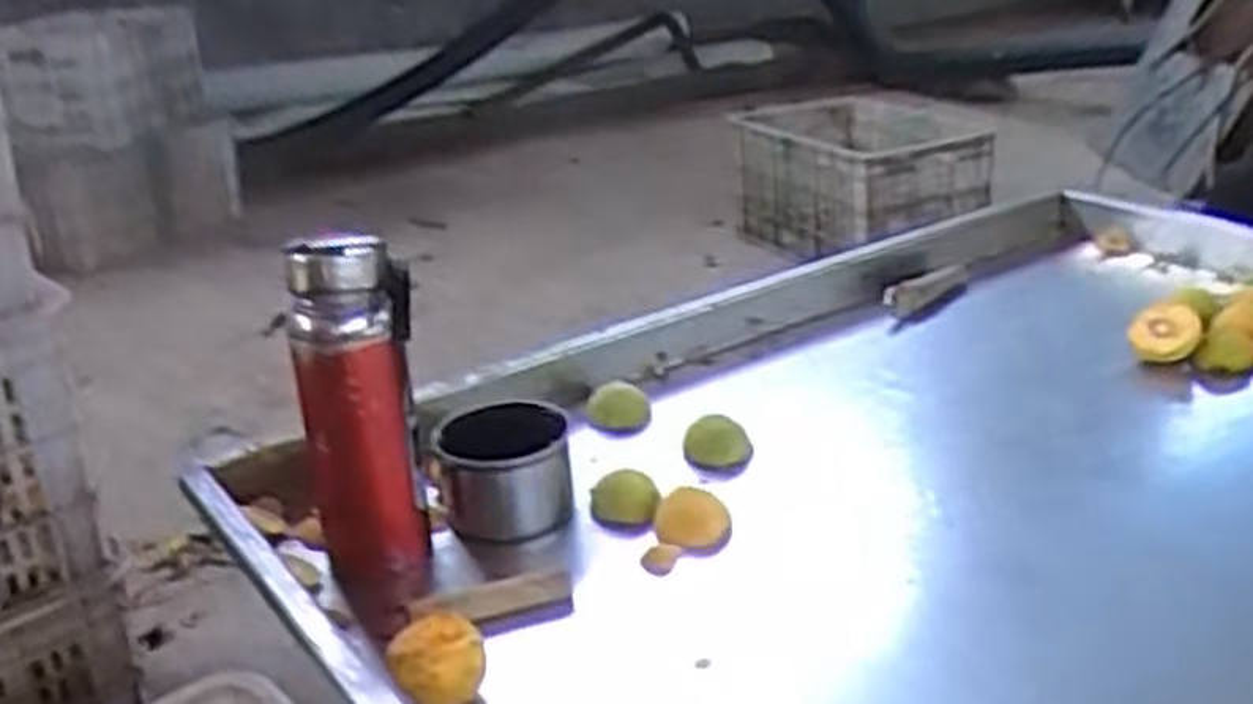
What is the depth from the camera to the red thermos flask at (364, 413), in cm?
90.3
